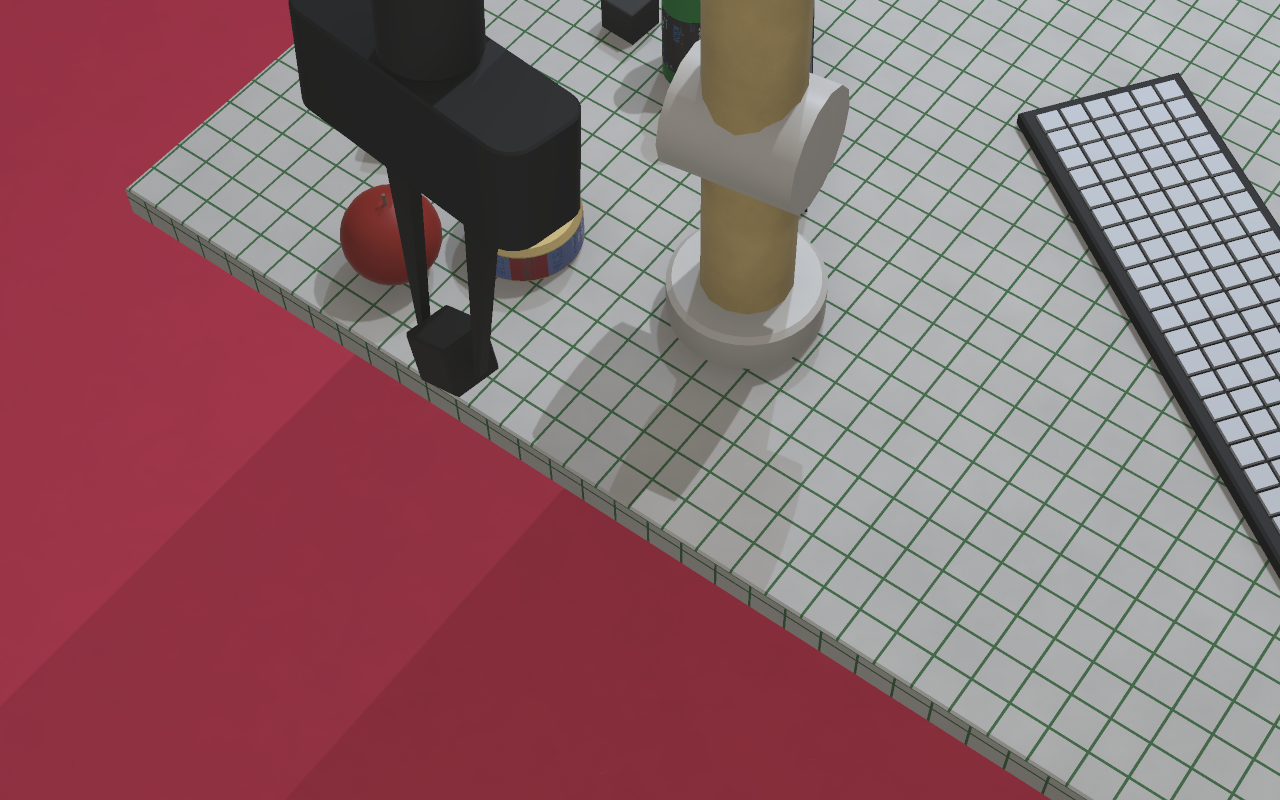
Between the block located at x=447, y=351 and the spot at x=1175, y=110, the one closer to the camera is the block located at x=447, y=351.
Between the spot at x=530, y=99 and the spot at x=760, y=425, the greater distance from the camera belongs to the spot at x=760, y=425.
Looking at the spot at x=319, y=385 and the spot at x=493, y=90, what sits nearer the lens is the spot at x=493, y=90.
Relative to the camera, the spot at x=949, y=713 sits at a depth of 1.16 meters.
The image puts the spot at x=653, y=639 at a depth of 2.18 meters.
